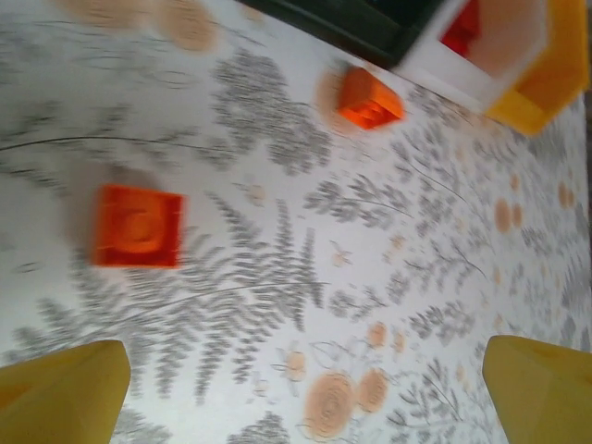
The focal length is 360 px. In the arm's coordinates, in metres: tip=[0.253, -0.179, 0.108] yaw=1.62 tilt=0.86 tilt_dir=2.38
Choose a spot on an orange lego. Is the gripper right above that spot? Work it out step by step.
Orange lego: at (139, 219)
Spot straight below the gripper: (173, 313)
Gap right in the picture ≈ -0.021 m
Gap up in the picture ≈ 0.041 m
Picture right, in the arm's axes = (cos(yaw), sin(yaw)) = (cos(1.62), sin(1.62)) = (-0.049, 0.999)
Picture up, in the arm's axes = (-sin(yaw), cos(yaw)) = (-0.999, -0.049)
Move = gap right × picture right + gap up × picture up = -0.021 × (-0.049, 0.999) + 0.041 × (-0.999, -0.049) = (-0.040, -0.023) m
Target = tip + move = (0.253, -0.179) + (-0.040, -0.023) = (0.213, -0.202) m
Length of the move = √((-0.040)² + (-0.023)²) = 0.046 m
Lined up (within 0.02 m)? 0.046 ≥ 0.02, so no
